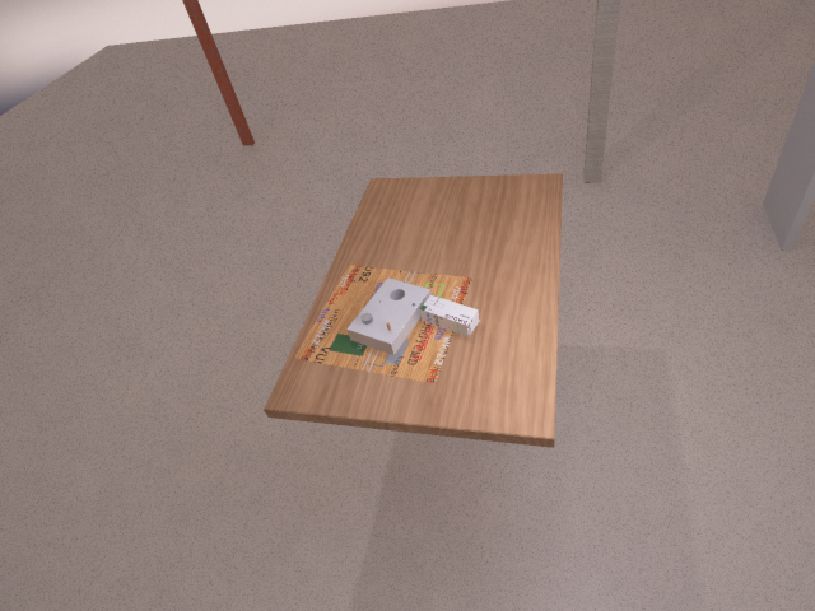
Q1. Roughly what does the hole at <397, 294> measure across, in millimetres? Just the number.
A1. 33

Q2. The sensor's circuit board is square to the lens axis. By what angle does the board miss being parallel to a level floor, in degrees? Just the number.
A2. 46

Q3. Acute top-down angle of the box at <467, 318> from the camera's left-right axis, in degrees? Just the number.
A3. 33

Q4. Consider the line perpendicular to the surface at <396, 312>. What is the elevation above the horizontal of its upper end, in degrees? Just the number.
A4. 90

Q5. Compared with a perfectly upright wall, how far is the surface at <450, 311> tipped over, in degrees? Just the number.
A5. 89

